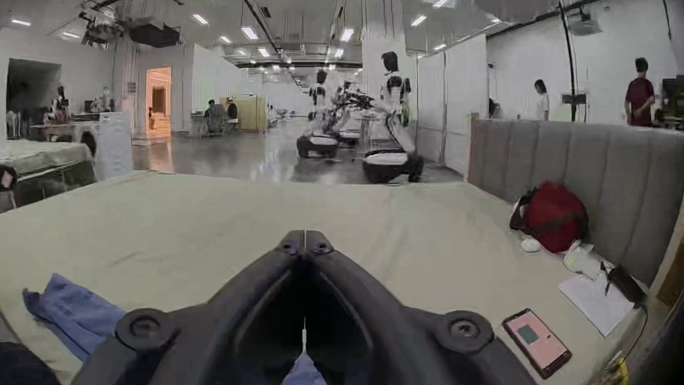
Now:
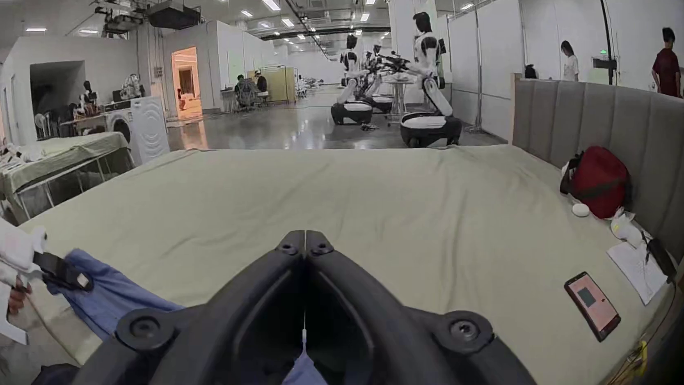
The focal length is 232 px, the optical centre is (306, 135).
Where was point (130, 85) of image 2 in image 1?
[101, 98]
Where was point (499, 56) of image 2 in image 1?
[464, 96]
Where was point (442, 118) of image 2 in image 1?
[404, 155]
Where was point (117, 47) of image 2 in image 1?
[95, 56]
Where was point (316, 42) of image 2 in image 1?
[290, 73]
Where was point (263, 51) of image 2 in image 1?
[237, 78]
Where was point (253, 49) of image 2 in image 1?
[228, 75]
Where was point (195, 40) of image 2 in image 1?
[171, 60]
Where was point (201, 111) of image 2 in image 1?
[170, 132]
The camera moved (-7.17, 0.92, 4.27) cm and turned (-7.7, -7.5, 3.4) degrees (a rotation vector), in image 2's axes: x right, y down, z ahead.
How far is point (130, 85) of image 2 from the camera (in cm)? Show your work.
Match in image 1: (101, 98)
Lens distortion: too large to triangulate
Depth ≈ 225.8 cm
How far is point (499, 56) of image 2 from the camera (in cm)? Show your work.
Match in image 1: (464, 96)
Lens distortion: too large to triangulate
Depth ≈ 216.8 cm
